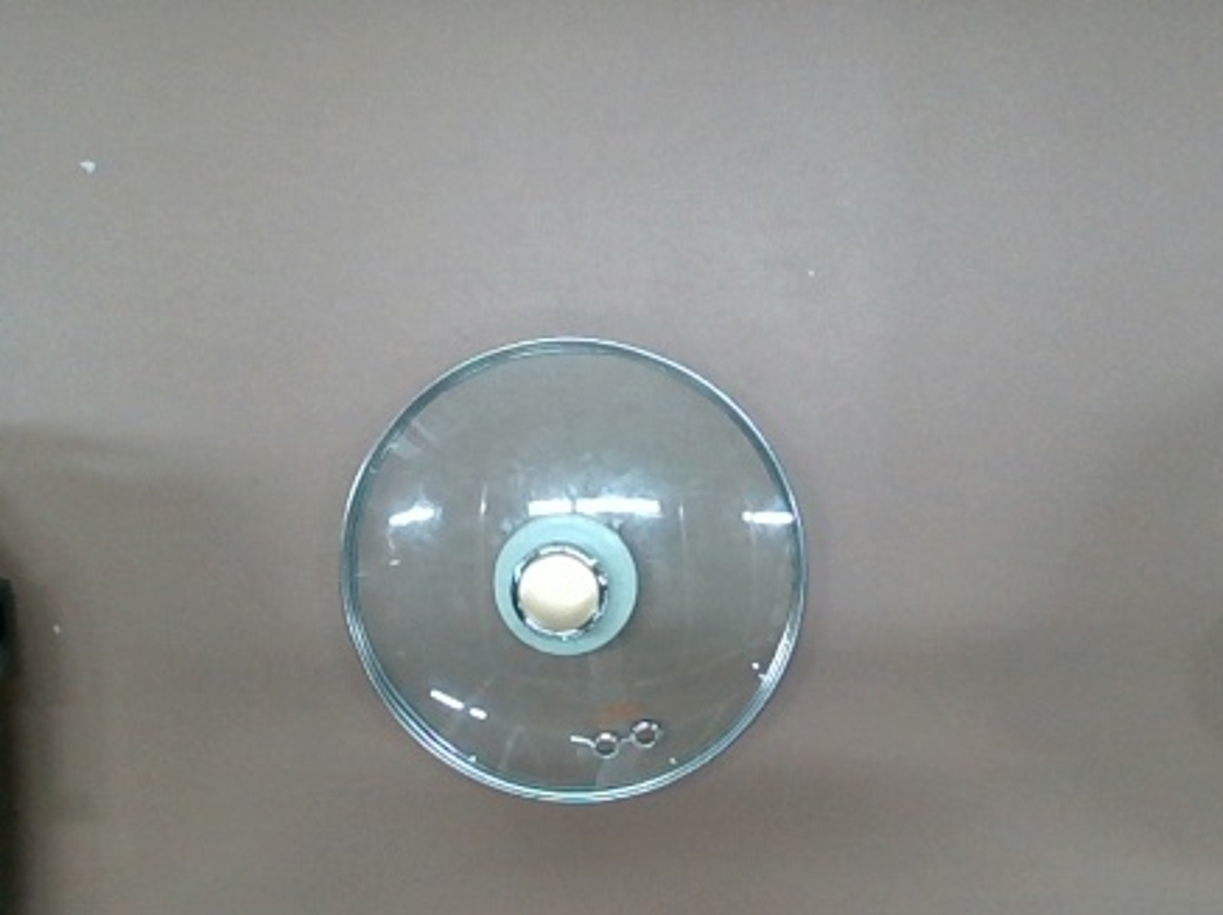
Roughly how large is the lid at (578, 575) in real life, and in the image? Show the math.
Actual size ≈ 23.9 cm
Endpoints: (409, 407), (738, 735)
Size in the image = √((738 − 409)² + (735 − 407)²) = 465 px
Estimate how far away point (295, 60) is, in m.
0.542
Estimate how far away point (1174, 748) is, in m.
0.548
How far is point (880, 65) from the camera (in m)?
0.523
